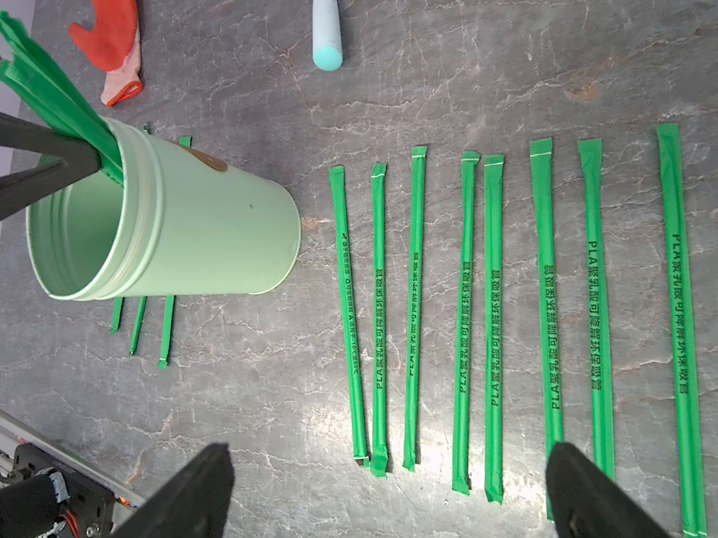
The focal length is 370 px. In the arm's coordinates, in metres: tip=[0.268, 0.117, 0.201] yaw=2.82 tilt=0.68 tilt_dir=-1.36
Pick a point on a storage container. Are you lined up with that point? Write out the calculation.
Storage container: at (208, 224)
Going straight down, the gripper lands at: (486, 362)
Offset right in the image: about -0.168 m
Offset up in the image: about 0.087 m
Image right, in the arm's axes = (cos(yaw), sin(yaw)) = (cos(2.82), sin(2.82)) = (-0.949, 0.316)
Image up, in the arm's axes = (-sin(yaw), cos(yaw)) = (-0.316, -0.949)
Move = offset right * image right + offset up * image up = -0.168 * (-0.949, 0.316) + 0.087 * (-0.316, -0.949) = (0.132, -0.136) m
Goal = tip + move = (0.268, 0.117) + (0.132, -0.136) = (0.400, -0.019) m
Length of the move = sqrt(0.132^2 + (-0.136)^2) = 0.190 m
Lined up (within 0.02 m)? 0.190 >= 0.02, so no
